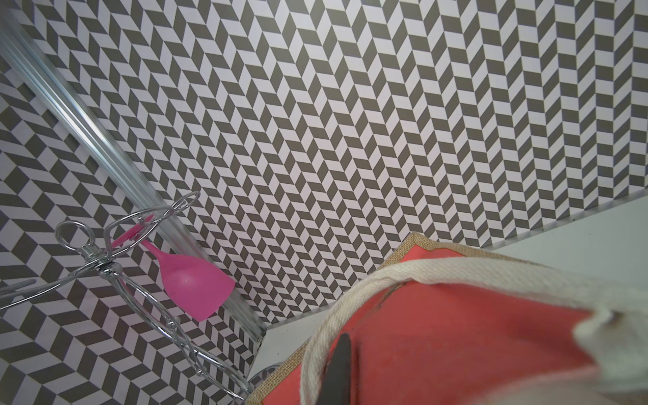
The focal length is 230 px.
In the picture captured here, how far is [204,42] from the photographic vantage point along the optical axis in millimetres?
339

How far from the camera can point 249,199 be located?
1.449 ft

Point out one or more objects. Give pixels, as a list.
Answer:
- cream handle (403, 277)

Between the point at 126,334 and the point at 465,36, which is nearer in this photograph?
the point at 465,36

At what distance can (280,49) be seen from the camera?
0.34 meters

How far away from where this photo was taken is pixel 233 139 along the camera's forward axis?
0.40 meters

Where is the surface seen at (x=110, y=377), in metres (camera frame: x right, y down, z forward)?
(-0.334, 0.222, 0.327)

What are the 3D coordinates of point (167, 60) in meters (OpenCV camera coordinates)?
(-0.268, -0.223, 0.352)

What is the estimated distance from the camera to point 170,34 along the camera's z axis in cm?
33.8

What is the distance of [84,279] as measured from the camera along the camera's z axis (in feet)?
1.10

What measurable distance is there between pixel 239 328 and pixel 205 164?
1.196 feet

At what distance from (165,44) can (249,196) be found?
0.25m

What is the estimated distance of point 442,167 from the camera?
403 mm

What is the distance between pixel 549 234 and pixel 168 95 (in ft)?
2.29

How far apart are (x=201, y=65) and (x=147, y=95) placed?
0.11 meters

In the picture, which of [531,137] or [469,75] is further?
[531,137]

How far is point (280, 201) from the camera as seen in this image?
44.0 cm

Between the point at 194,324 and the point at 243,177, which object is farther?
the point at 194,324
